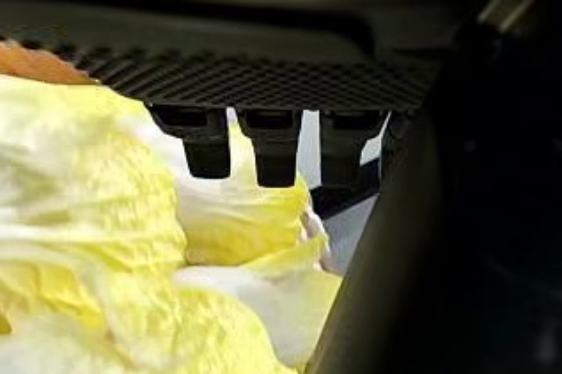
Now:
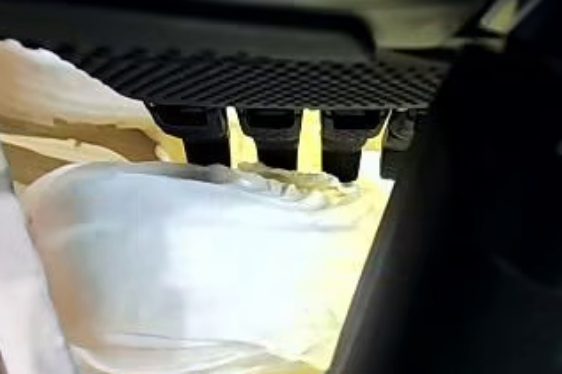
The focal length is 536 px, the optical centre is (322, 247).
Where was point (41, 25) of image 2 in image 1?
on the gripper
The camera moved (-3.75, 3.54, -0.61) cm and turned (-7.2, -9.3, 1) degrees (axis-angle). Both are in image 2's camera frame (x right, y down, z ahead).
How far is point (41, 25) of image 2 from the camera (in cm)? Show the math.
In image 1: it moves with the camera, so can't triangulate
Depth by eye ≈ 6.0 cm
